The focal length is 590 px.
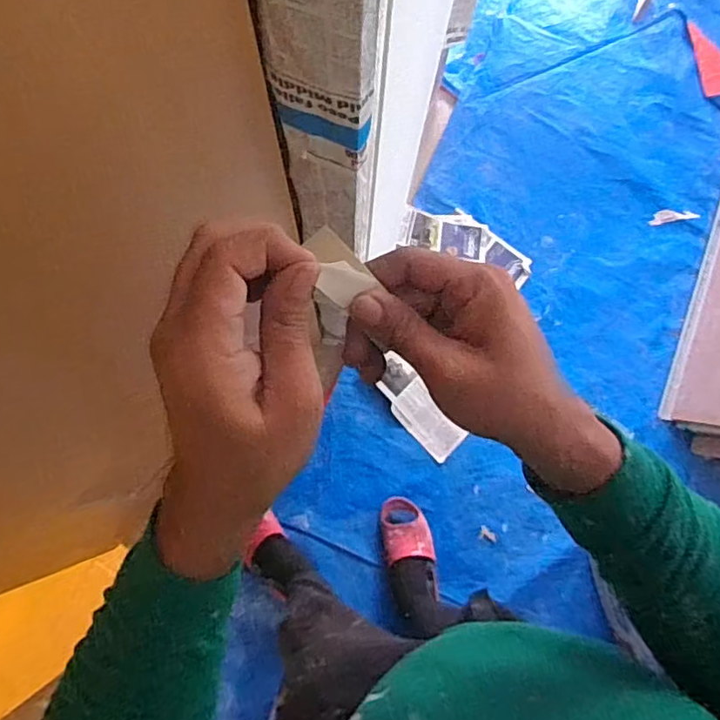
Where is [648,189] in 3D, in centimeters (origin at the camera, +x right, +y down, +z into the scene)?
(84.4, -51.3, 167.9)

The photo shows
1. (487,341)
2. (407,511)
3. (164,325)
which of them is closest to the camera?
(164,325)

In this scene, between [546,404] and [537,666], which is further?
[537,666]

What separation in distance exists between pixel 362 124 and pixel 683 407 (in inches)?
52.35

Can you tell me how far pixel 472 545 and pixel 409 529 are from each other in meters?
0.151

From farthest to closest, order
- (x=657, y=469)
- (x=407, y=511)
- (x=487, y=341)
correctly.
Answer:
(x=407, y=511), (x=657, y=469), (x=487, y=341)

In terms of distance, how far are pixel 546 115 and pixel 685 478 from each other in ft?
3.484

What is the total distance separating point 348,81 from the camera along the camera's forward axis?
1.352ft

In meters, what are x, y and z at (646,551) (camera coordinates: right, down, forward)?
(0.156, 0.098, 0.351)

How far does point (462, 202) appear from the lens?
1.651 m

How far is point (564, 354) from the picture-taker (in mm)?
1620

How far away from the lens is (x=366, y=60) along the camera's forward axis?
39.4 centimetres

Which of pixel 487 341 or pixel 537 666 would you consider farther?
pixel 537 666

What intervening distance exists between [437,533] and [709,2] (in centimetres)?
190.8

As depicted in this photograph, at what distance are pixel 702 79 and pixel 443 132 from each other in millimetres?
857

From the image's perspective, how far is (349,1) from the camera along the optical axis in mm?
332

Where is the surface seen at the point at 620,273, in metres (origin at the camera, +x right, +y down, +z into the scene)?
(0.714, -0.253, 1.617)

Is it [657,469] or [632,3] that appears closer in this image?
[657,469]

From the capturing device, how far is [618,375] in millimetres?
1588

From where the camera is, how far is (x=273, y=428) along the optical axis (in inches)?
10.18

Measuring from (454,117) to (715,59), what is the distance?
0.898 metres

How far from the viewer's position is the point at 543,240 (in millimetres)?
1634

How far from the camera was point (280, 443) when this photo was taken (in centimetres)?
26.2
